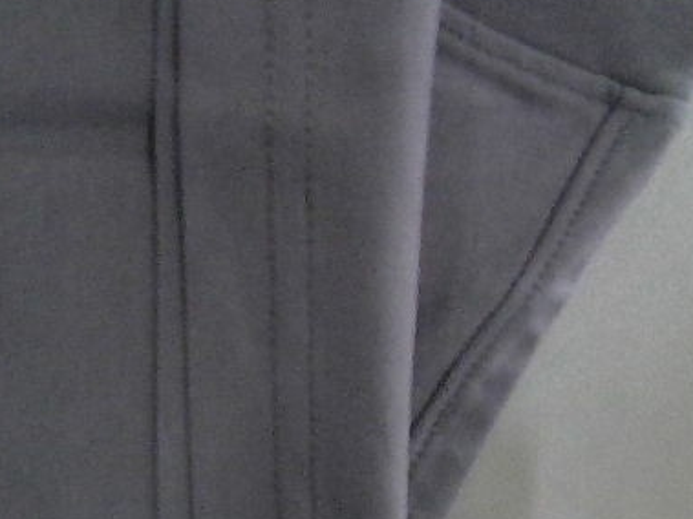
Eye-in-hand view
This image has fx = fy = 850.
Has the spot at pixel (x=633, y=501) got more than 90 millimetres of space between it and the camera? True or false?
true
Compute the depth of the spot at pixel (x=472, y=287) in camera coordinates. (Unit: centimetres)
Its depth is about 15.6 centimetres.
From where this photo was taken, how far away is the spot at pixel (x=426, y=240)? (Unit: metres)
Its depth is about 0.153 metres.
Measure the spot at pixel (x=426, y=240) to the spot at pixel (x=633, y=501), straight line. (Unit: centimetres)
I get 7.0 centimetres.
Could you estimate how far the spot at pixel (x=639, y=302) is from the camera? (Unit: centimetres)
16.7 centimetres or so.
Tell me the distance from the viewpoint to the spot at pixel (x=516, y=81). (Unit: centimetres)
Roughly 15.5 centimetres from the viewpoint.
